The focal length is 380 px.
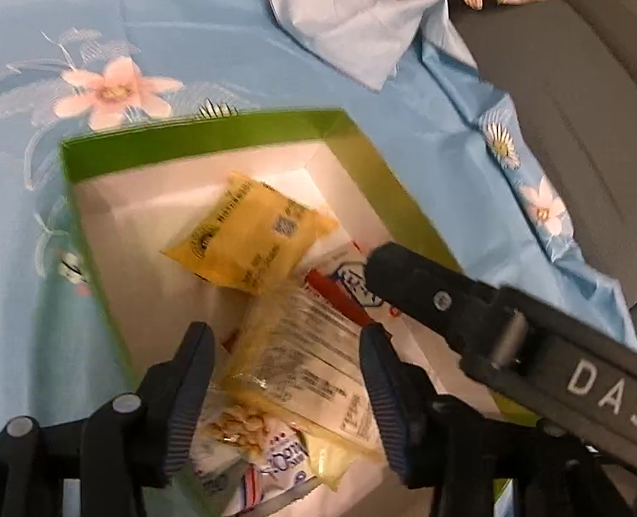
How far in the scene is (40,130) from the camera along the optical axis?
21.3cm

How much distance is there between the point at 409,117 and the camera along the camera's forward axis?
481 millimetres

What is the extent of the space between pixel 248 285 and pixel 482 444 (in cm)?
15.7

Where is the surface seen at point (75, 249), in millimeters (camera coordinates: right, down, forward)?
(-143, -4, 190)

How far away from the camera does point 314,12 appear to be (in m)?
0.416

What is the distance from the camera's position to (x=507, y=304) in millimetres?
71

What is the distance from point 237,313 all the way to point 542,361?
185mm

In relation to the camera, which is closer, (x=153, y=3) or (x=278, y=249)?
(x=278, y=249)

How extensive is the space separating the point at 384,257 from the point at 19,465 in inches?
4.64

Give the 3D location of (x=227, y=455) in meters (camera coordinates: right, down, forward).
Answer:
(-0.038, 0.086, 0.145)

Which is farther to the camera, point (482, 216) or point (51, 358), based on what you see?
point (482, 216)

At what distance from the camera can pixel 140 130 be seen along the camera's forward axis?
0.173 m

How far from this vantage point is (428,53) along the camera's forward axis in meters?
0.493

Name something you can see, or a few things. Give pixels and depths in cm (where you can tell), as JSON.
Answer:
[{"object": "clear pack", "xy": [302, 358]}, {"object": "grey sofa", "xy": [616, 80]}, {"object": "yellow pack", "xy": [250, 232], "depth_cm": 21.7}]

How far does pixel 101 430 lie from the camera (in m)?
0.064

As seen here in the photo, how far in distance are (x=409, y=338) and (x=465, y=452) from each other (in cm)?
21.4

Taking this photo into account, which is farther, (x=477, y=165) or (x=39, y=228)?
(x=477, y=165)

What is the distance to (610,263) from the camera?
483 mm
